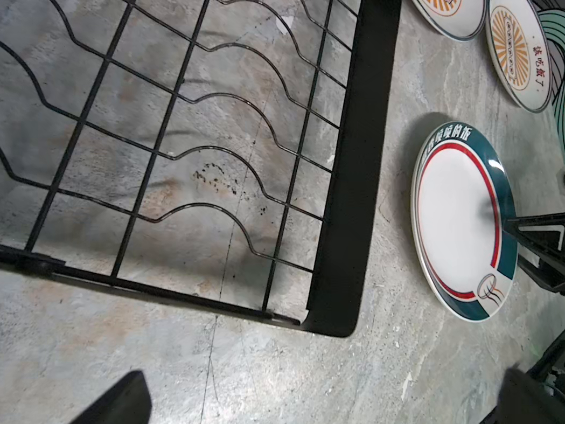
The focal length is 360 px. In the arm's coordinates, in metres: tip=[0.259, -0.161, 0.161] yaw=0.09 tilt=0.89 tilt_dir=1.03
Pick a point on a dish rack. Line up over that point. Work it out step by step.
Dish rack: at (128, 135)
Where the gripper would land: (166, 319)
Gap right in the picture ≈ -0.031 m
Gap up in the picture ≈ 0.097 m
Picture right, in the arm's axes = (cos(yaw), sin(yaw)) = (cos(0.09), sin(0.09)) = (0.996, 0.090)
Picture up, in the arm's axes = (-sin(yaw), cos(yaw)) = (-0.090, 0.996)
Move = gap right × picture right + gap up × picture up = -0.031 × (0.996, 0.090) + 0.097 × (-0.090, 0.996) = (-0.040, 0.094) m
New position = tip + move = (0.259, -0.161) + (-0.040, 0.094) = (0.219, -0.067) m
Length of the move = √((-0.040)² + 0.094²) = 0.102 m
Lined up before moving (within 0.02 m)? 0.102 ≥ 0.02, so no
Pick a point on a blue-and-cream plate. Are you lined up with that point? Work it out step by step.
Blue-and-cream plate: at (462, 202)
Where the gripper would land: (166, 319)
Gap right in the picture ≈ 0.322 m
Gap up in the picture ≈ 0.092 m
Picture right, in the arm's axes = (cos(yaw), sin(yaw)) = (cos(0.09), sin(0.09)) = (0.996, 0.090)
Picture up, in the arm's axes = (-sin(yaw), cos(yaw)) = (-0.090, 0.996)
Move = gap right × picture right + gap up × picture up = 0.322 × (0.996, 0.090) + 0.092 × (-0.090, 0.996) = (0.312, 0.121) m
New position = tip + move = (0.259, -0.161) + (0.312, 0.121) = (0.571, -0.040) m
Length of the move = √(0.312² + 0.121²) = 0.335 m
Lined up (within 0.02 m)? 0.335 ≥ 0.02, so no
